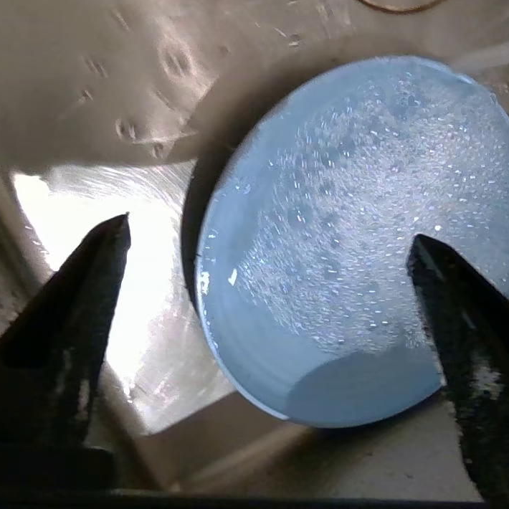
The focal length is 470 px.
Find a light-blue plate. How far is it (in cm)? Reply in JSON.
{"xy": [362, 237], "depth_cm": 25.0}
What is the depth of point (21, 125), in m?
0.197
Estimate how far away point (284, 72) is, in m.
0.230
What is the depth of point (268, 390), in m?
0.254
